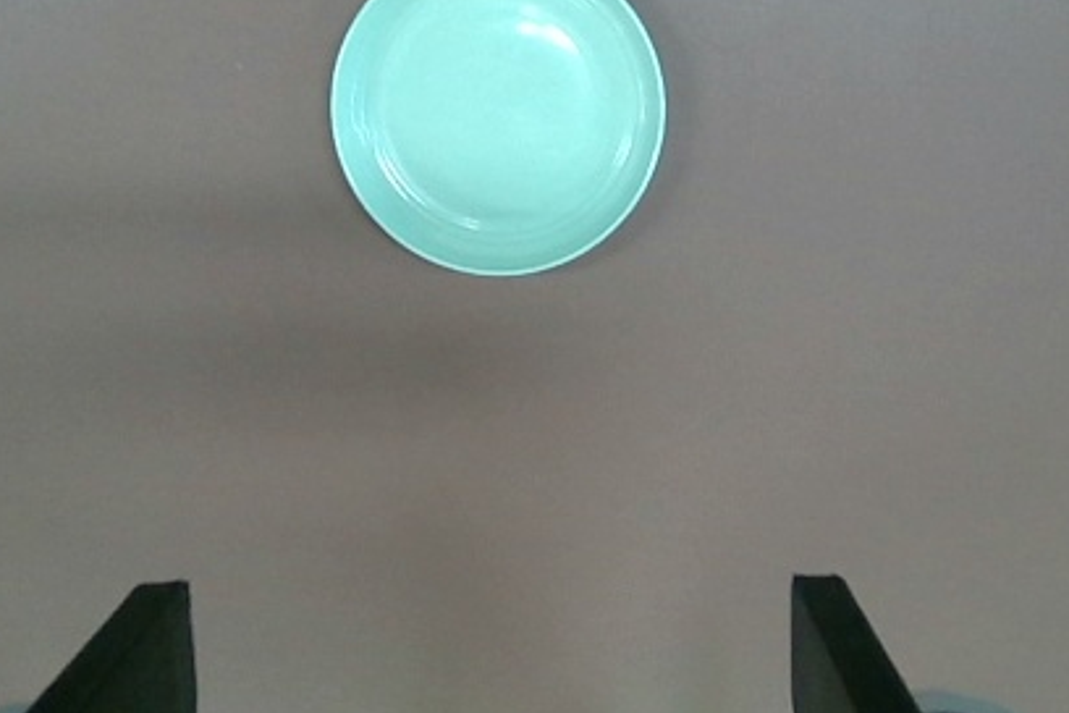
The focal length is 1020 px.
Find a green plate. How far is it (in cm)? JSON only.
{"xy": [501, 106], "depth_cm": 62.1}
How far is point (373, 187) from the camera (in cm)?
61.8
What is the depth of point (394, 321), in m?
0.652
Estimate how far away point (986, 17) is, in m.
0.603
